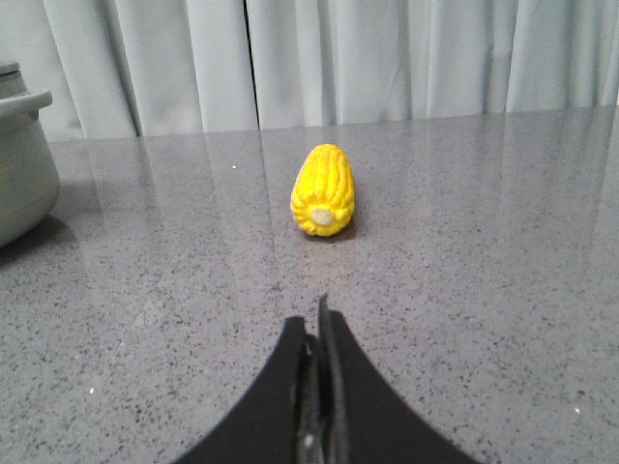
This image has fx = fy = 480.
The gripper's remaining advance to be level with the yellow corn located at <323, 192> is 24.7 centimeters.
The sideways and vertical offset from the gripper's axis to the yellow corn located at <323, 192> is 0.8 centimeters right and 3.6 centimeters down.
